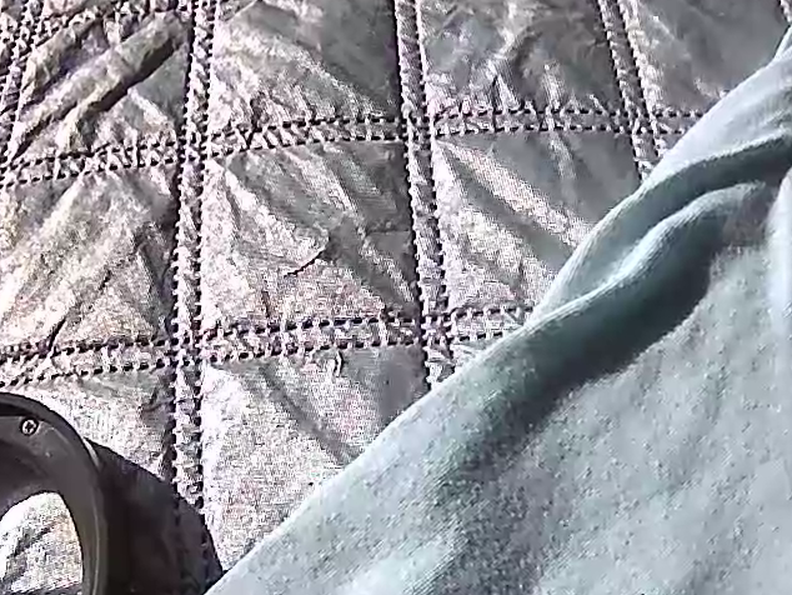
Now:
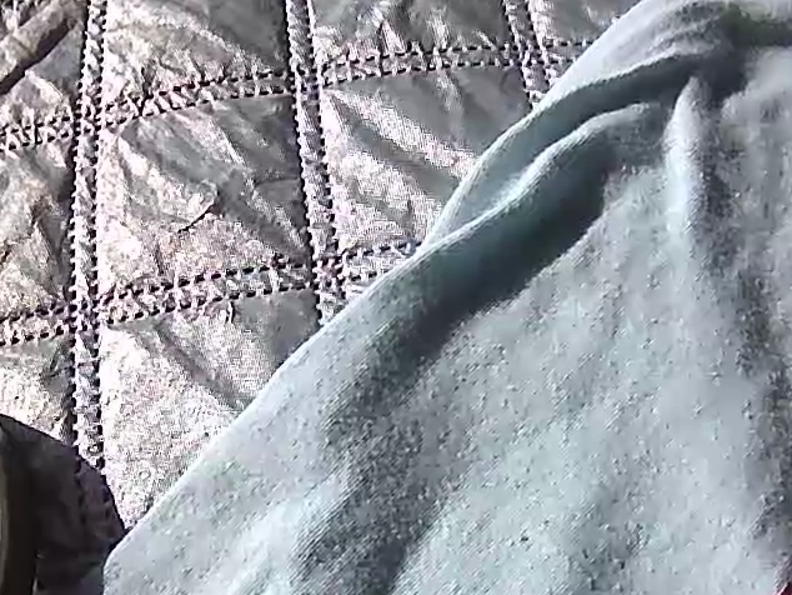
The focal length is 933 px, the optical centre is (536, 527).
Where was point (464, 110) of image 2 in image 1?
[576, 175]
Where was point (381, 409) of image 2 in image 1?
[490, 473]
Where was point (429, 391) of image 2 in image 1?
[535, 459]
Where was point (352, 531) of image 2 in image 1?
[455, 592]
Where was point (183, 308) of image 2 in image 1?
[289, 353]
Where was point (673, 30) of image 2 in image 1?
[782, 111]
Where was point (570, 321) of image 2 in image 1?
[674, 400]
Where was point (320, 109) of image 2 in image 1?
[432, 160]
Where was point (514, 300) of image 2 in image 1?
[621, 374]
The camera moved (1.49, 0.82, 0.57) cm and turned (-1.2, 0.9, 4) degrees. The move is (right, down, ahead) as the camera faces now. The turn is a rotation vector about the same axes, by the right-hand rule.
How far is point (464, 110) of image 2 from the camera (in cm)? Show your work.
In image 1: (576, 175)
Lens distortion: too large to triangulate
Estimated depth ≈ 18.0 cm
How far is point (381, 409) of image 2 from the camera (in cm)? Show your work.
In image 1: (490, 473)
Lens distortion: small
Corrected for the turn = (490, 473) rotated by (1.2, -0.9, -4) degrees = (471, 457)
Parallax in x = 471 - 381 = 90 px
Pixels from centre = 471 - 536 = -65 px
Depth = (focal length * move right - pixels from centre * move ahead) / parallax = (933 * 1.49 - (-65) * 0.57) / 90 = (1390.17 - (-37.05)) / 90 = 1427.22 / 90 = 15.9 cm
